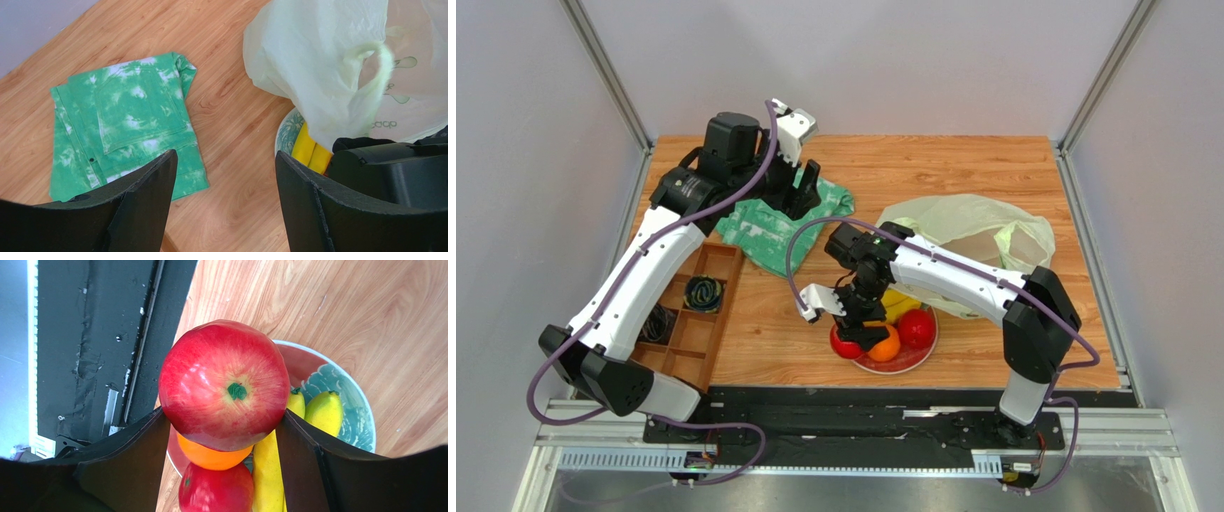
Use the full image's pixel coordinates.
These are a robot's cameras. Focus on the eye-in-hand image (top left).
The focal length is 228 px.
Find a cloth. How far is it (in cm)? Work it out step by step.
Location: (132, 115)
Edges: (53, 139), (191, 124)
Size in pixels = √((191 - 53)² + (139 - 124)²) = 139 px
True size ≈ 27.0 cm
Depth = focal length × true size / size in pixels = 228 × 27.0 / 139 = 44.3 cm
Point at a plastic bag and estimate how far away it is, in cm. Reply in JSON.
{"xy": [325, 58], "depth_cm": 31.2}
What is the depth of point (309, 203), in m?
0.087
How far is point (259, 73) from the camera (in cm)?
37.9
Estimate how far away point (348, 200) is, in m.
0.072
